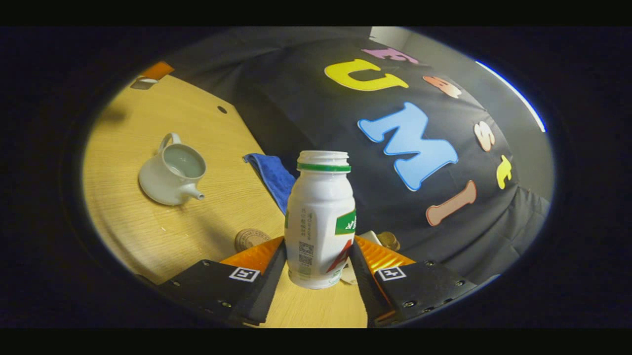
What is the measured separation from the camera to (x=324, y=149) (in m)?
0.512

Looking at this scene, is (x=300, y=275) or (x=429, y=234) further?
(x=429, y=234)

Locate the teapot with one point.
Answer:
[170, 175]

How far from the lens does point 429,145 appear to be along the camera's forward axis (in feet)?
1.453

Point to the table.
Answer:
(148, 236)

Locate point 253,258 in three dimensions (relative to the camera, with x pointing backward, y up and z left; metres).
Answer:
(-0.100, -0.052, 0.042)

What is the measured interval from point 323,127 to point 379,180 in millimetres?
271

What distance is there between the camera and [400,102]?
17.10 inches

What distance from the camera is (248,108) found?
1.829 feet

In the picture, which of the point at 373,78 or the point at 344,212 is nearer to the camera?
the point at 344,212

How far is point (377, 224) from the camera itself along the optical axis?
50.3 cm

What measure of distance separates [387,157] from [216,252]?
0.524m

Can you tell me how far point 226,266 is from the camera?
0.250ft

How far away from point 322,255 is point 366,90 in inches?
23.86

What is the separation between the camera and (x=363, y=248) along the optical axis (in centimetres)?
11.4

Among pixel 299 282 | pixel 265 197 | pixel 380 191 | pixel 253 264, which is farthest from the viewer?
pixel 380 191

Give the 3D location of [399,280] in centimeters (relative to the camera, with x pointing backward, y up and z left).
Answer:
(-6.3, -5.1, -4.5)

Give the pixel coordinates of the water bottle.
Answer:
[320, 221]

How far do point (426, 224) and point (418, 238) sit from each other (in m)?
0.064

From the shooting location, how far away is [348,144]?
497 mm
